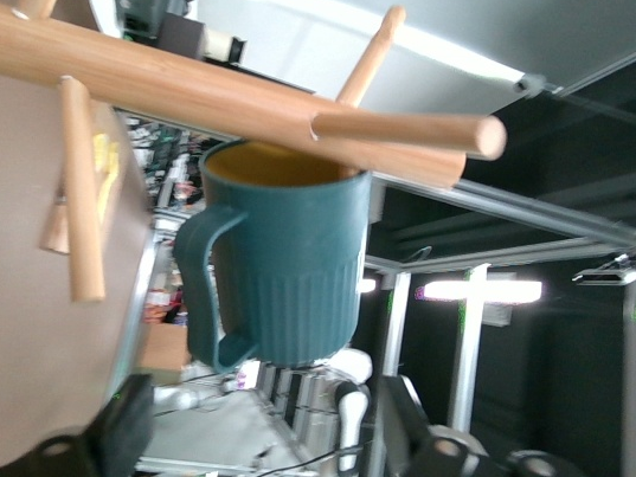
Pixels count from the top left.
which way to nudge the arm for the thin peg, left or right right
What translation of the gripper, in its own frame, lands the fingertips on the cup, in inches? right 0.3; up 1.6; forward 1.0
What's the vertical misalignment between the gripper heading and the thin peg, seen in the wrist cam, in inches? up 3.5
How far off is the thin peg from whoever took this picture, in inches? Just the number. 5.2
